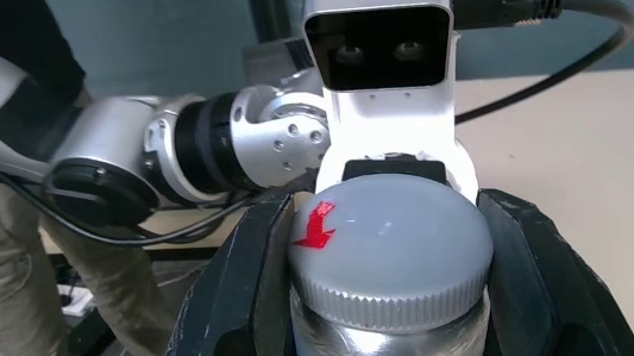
Query: The cap near (x=391, y=241) less wide than 1 in? Reply YES or NO.
Result: NO
Query: What's the distance to the cap near (x=391, y=241) from the camera position in inches? Leave out the unit.
Result: 4.5
